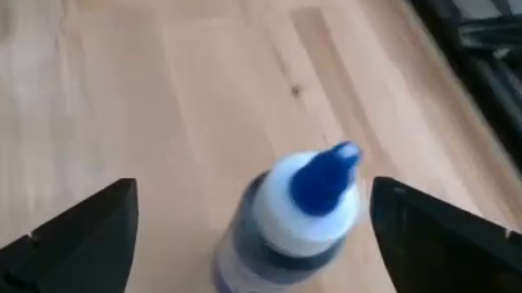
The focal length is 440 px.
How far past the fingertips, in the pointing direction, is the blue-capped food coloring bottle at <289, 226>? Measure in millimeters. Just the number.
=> 7
